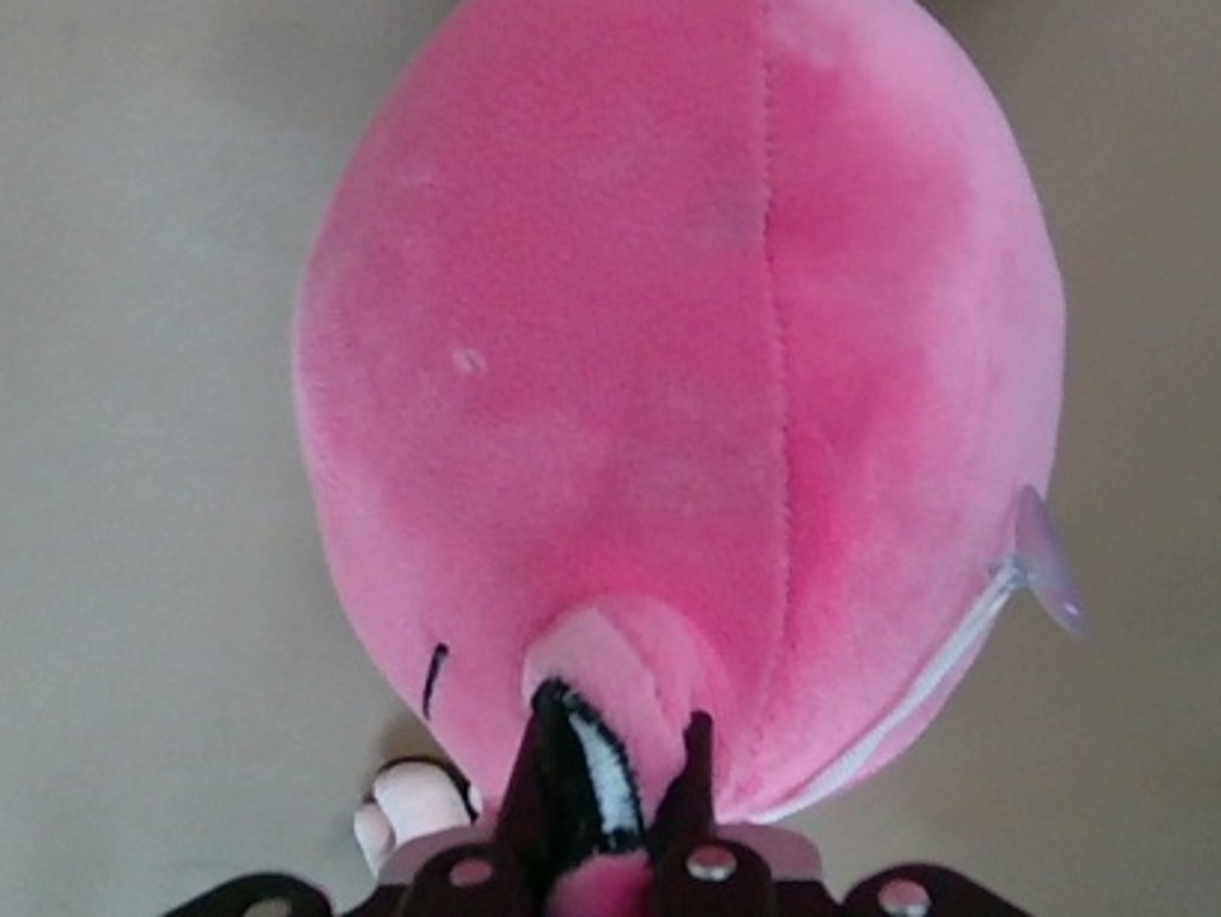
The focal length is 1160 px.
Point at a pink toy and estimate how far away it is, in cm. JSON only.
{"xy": [683, 305], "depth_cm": 15.6}
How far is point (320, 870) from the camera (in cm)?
73.3
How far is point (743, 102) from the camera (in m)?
0.164
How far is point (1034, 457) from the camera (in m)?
0.173
